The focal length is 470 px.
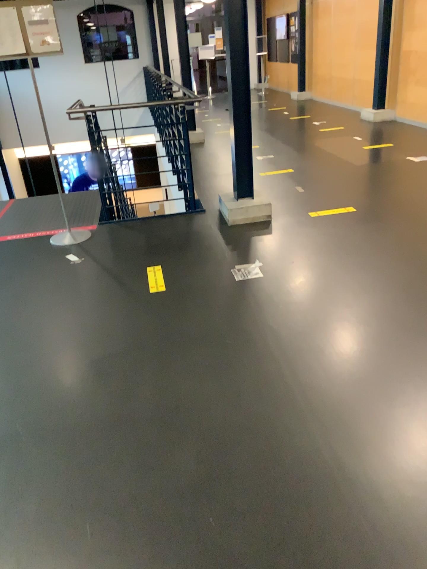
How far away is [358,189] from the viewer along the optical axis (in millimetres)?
4617

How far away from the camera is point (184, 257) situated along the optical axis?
345 cm

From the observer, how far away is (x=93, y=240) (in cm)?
396

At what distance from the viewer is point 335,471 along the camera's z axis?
1661mm

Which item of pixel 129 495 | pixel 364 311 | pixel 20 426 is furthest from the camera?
pixel 364 311

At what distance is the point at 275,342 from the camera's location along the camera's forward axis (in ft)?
7.87

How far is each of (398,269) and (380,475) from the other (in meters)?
1.69

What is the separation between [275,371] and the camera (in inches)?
86.3

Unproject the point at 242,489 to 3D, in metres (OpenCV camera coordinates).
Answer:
(0.10, 0.73, 1.62)

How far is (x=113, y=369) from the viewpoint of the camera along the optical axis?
231 cm

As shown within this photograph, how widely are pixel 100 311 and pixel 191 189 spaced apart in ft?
6.54

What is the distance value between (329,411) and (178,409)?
0.63m

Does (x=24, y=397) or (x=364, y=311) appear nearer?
(x=24, y=397)

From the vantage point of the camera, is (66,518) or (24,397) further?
(24,397)

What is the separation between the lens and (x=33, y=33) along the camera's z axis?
11.2 ft

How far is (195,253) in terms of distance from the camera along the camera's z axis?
3.51 m

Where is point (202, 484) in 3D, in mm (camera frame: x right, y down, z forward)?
(-36, 723, 1652)

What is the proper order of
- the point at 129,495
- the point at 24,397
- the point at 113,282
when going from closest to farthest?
the point at 129,495
the point at 24,397
the point at 113,282

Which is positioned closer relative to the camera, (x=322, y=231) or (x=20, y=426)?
(x=20, y=426)

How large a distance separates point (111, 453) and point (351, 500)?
0.89m

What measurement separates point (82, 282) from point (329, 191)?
8.75 feet

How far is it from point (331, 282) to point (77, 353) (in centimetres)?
156

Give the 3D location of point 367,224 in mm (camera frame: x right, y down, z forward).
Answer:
(1236, -431, 3773)
